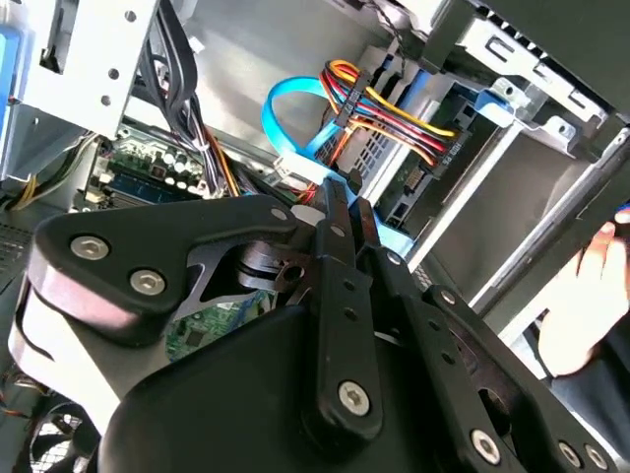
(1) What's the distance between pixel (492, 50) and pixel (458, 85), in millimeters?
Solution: About 35 millimeters.
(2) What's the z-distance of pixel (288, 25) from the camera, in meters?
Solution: About 0.280 meters.
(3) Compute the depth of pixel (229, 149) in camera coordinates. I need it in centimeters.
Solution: About 31.8 centimeters.
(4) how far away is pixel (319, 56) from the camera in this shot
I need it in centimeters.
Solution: About 29.3 centimeters.
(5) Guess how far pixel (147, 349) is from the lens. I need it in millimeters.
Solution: About 73 millimeters.
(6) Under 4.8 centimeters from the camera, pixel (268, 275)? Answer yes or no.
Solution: No.
